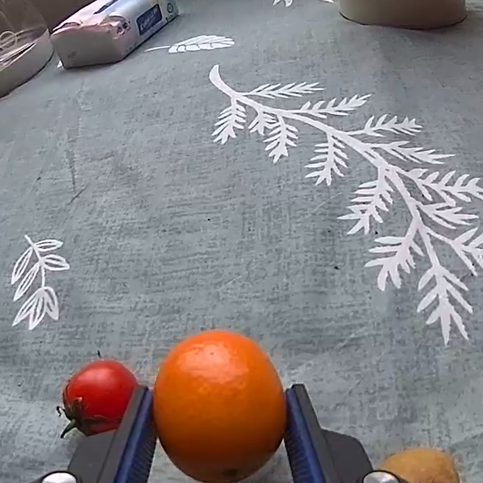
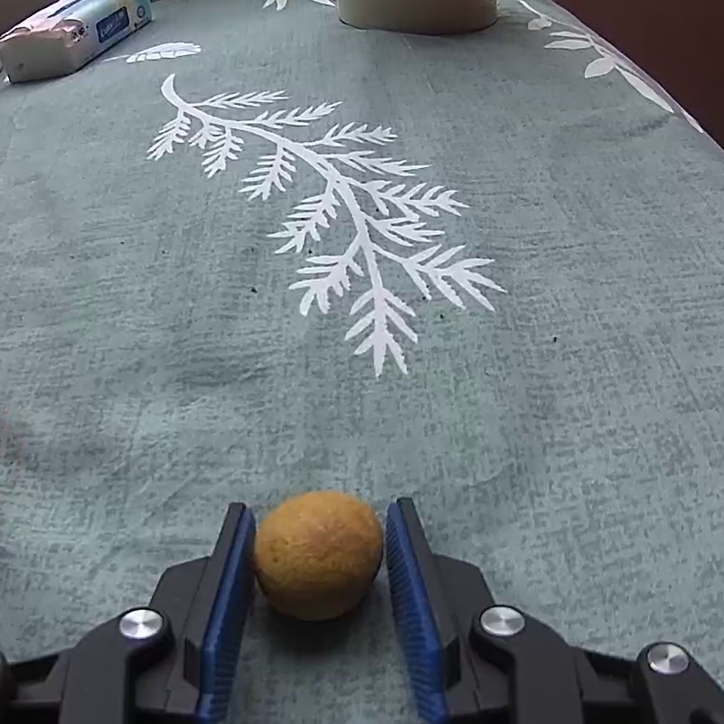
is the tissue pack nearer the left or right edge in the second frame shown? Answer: Left
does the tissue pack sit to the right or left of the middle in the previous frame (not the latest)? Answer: Left
